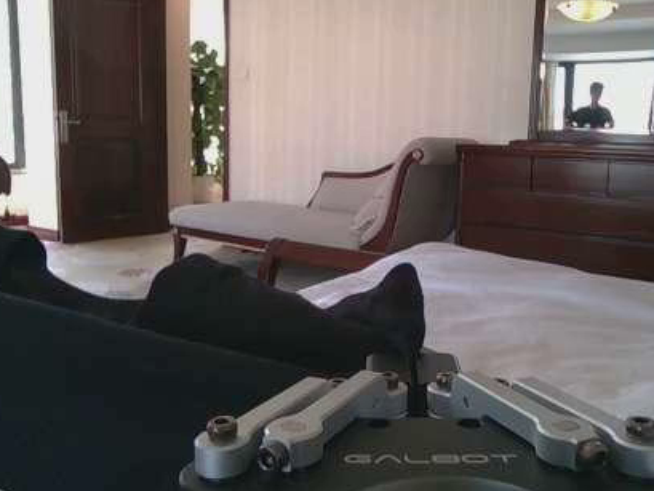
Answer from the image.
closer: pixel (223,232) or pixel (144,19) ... pixel (223,232)
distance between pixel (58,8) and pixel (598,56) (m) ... 3.77
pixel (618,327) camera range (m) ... 0.98
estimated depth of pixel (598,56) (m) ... 3.07
